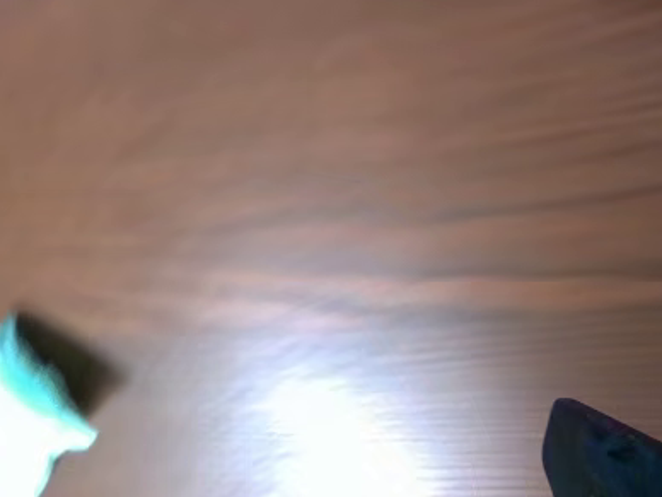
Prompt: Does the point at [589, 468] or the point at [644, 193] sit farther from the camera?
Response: the point at [644, 193]

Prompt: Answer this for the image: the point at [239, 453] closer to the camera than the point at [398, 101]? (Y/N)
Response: N

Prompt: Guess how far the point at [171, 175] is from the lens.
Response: ~25.9 cm

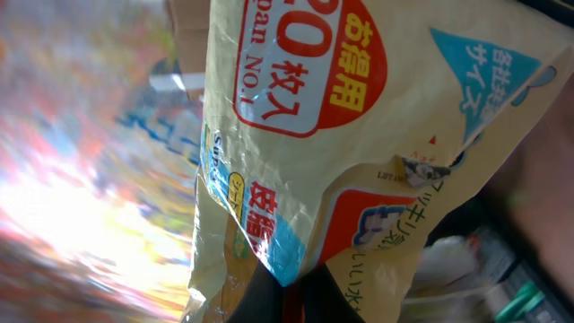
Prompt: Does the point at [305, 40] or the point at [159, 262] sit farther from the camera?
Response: the point at [159, 262]

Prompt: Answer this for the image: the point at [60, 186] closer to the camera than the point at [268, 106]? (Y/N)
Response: N

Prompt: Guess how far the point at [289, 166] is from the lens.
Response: ~6.8 cm

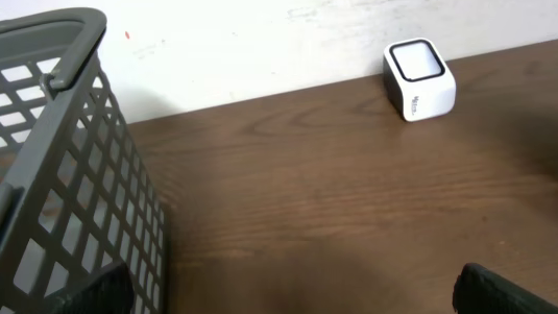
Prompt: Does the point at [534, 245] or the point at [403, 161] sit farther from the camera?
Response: the point at [403, 161]

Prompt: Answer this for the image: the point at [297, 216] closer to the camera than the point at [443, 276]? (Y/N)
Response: N

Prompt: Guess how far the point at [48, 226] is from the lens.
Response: ~20.7 cm

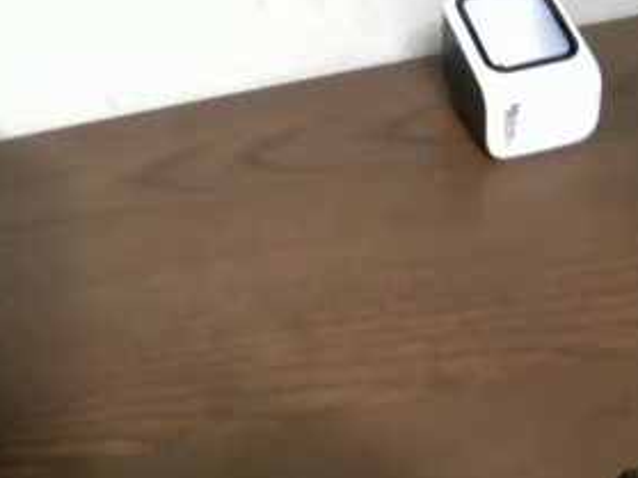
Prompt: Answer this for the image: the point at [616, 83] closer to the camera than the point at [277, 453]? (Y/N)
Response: N

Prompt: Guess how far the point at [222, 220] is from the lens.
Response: ~55.2 cm

